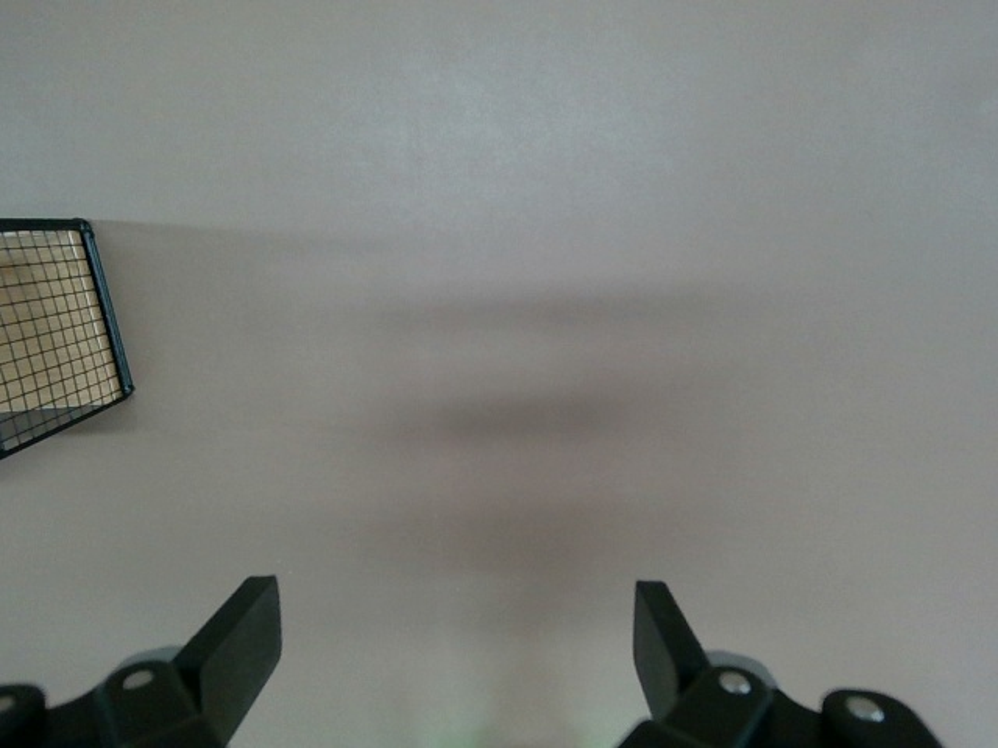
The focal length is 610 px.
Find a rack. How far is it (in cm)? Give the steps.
Pixel: (55, 334)
Edge pixels: (67, 220), (67, 427)
Span in the image = 427 - 220 = 207 px
Physical span ≈ 16.8 cm
Depth = focal length * physical span / span in the image = 610 * 16.8 / 207 = 49.5 cm
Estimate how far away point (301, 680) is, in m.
0.635
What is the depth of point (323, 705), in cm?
64.3
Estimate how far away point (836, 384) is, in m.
0.537
